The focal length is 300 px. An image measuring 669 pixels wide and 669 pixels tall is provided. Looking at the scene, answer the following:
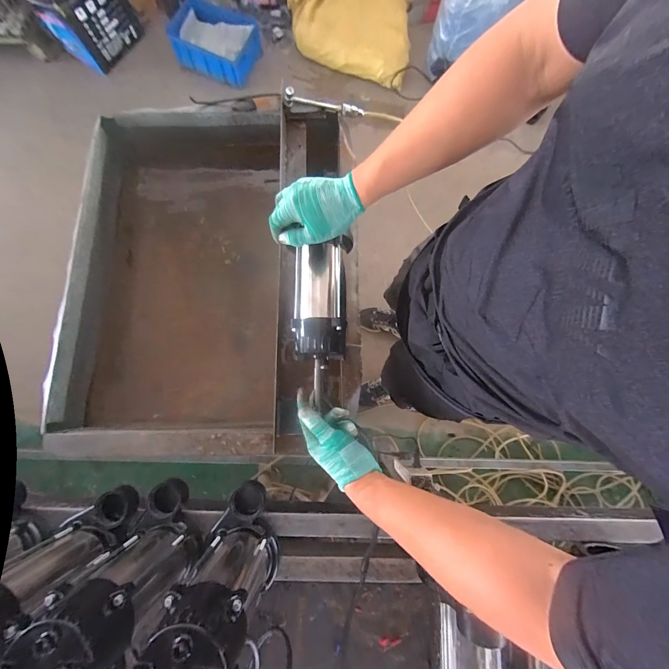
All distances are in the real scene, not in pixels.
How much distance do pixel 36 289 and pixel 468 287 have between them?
5.964 ft

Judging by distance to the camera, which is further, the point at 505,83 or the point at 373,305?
the point at 373,305

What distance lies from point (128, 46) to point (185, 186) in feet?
4.690

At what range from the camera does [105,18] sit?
1.374 meters

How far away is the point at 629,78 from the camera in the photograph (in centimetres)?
16.6

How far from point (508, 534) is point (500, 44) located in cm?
49.9

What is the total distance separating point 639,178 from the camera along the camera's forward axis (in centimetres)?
16.7

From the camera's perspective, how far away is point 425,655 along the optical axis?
0.484m

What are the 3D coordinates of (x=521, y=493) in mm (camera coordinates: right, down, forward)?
(760, 649, 1234)

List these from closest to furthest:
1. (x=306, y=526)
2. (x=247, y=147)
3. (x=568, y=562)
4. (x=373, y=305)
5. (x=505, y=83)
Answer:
(x=568, y=562) → (x=505, y=83) → (x=306, y=526) → (x=247, y=147) → (x=373, y=305)

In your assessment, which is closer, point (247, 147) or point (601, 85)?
point (601, 85)

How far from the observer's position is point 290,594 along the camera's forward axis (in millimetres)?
496

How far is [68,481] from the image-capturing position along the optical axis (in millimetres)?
1221

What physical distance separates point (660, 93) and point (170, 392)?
902mm

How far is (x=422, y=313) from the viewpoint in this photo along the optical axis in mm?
436

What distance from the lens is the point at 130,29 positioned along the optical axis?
57.83 inches

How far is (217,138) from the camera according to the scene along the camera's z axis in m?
0.741

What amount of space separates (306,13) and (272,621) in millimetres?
2210

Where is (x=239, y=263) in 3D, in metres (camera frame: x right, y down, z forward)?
(-0.250, -0.186, 0.799)

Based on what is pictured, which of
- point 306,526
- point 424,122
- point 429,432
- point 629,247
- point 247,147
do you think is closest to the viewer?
point 629,247

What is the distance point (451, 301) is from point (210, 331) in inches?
23.47

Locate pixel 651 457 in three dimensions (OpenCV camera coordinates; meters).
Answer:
(0.180, 0.070, 0.172)
